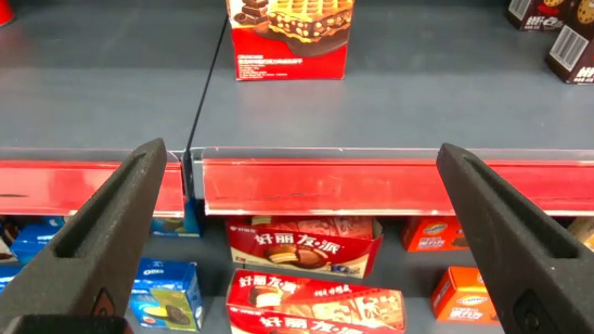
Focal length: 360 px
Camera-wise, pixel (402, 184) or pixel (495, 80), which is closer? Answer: Looks like pixel (402, 184).
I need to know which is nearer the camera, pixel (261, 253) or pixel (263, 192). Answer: The closer one is pixel (263, 192).
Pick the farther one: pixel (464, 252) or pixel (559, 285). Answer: Pixel (464, 252), by depth.
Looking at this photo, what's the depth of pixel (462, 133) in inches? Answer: It's 11.0 inches away.
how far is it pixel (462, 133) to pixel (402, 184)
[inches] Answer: Looks like 2.5 inches.
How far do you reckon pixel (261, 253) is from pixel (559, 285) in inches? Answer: About 23.1 inches, straight-line.
